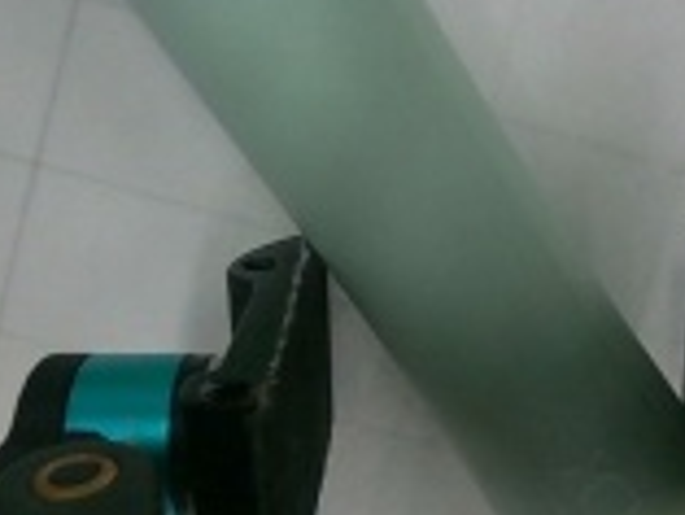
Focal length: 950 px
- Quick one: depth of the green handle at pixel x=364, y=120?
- approximately 0.091 meters
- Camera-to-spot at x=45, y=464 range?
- approximately 0.070 meters
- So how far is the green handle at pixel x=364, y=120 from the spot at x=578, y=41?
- approximately 0.030 meters
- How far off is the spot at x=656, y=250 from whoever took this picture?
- approximately 0.107 meters
